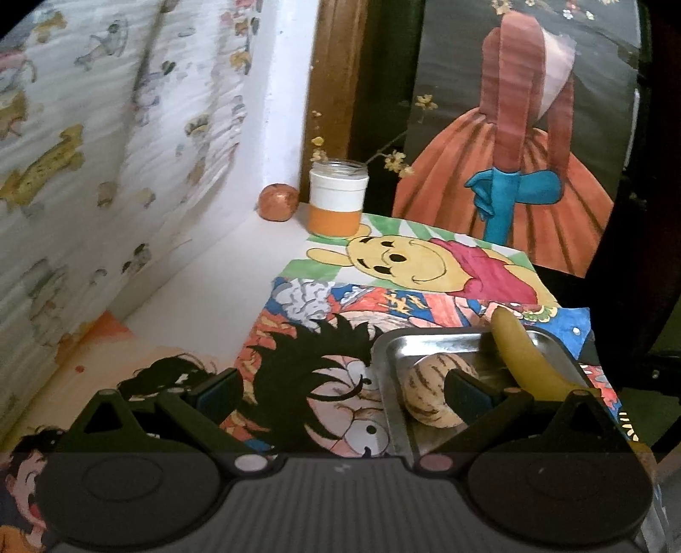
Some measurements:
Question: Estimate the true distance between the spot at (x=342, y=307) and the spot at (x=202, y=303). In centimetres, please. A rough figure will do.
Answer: 14

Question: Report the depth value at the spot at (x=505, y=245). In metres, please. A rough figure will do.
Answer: 0.72

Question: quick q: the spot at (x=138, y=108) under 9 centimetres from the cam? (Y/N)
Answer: N

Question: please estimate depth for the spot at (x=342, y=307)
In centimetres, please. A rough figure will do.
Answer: 31

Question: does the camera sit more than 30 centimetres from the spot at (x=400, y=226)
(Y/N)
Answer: Y

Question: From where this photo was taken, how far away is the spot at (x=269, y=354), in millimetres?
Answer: 245

